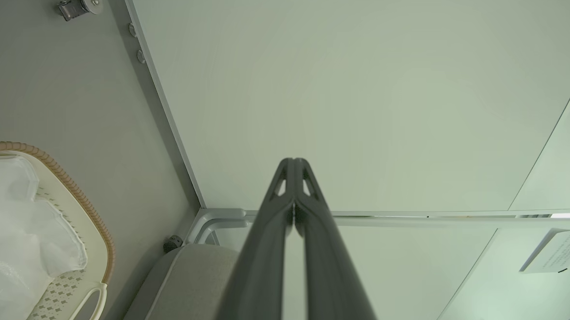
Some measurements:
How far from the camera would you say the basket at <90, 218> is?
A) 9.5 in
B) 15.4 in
B
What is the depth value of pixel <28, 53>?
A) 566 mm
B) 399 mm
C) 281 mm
B
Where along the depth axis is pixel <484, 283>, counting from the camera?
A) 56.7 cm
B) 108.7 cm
B
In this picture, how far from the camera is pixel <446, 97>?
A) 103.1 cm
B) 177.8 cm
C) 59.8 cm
C
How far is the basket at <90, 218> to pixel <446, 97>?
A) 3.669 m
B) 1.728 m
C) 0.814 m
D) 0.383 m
C
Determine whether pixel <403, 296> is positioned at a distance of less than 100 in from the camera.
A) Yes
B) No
A
